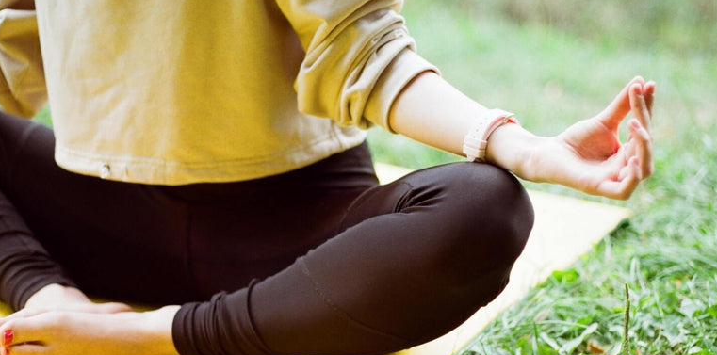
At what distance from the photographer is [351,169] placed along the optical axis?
47.1 inches

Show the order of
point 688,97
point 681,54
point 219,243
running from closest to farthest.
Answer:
point 219,243 → point 688,97 → point 681,54

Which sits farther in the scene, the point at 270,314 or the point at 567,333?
the point at 567,333

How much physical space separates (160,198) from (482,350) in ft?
1.77

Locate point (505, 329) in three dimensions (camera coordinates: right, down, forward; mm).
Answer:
(238, 246, 1270)

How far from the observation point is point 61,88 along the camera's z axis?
1.15m

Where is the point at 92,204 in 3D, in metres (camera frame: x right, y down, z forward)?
(-0.42, 0.04, 1.24)

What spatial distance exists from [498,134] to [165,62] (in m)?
0.46

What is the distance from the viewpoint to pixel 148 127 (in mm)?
1090

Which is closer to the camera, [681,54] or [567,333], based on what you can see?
[567,333]

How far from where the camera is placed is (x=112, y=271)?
4.16ft

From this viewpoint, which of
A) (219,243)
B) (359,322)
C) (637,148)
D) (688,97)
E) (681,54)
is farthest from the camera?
(681,54)

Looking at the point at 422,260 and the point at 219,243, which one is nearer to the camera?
the point at 422,260

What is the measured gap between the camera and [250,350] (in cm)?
106

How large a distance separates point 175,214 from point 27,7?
0.44 m

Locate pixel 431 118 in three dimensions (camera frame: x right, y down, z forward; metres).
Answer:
(0.09, -0.07, 0.98)

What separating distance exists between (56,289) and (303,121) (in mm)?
450

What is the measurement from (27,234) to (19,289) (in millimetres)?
95

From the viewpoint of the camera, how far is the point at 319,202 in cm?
115

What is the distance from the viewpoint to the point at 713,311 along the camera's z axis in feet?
4.05

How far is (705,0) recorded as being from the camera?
10.9 ft

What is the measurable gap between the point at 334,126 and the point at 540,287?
526 mm

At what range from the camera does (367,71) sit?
39.0 inches
